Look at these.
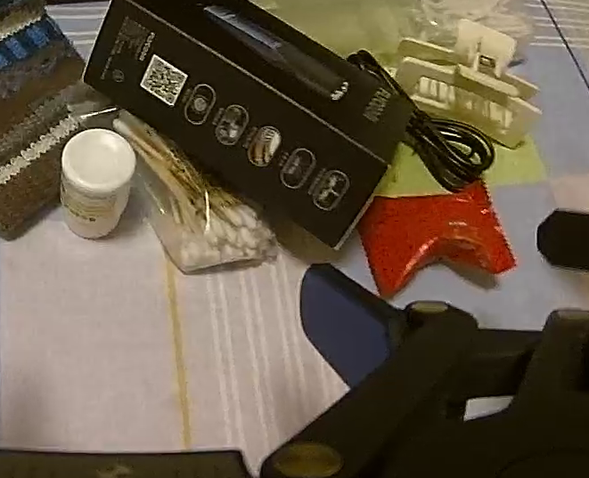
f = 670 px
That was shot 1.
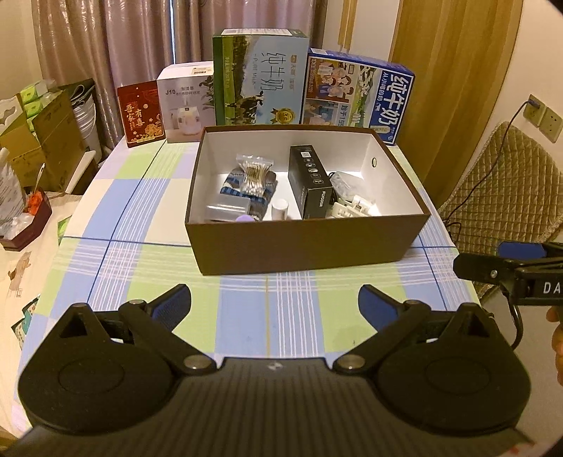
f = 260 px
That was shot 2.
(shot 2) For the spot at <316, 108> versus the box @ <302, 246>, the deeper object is the spot at <316, 108>.
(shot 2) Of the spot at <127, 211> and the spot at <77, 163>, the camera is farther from the spot at <77, 163>.
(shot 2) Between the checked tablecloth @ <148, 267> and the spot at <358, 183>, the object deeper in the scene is the spot at <358, 183>.
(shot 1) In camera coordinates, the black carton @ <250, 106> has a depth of 25.4 centimetres.
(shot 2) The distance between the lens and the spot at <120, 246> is 40.5 centimetres.
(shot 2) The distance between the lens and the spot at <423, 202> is 35.0 centimetres.
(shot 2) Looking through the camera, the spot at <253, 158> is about 50.6 centimetres away.
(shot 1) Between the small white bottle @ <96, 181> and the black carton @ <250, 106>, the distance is 6.6 centimetres.
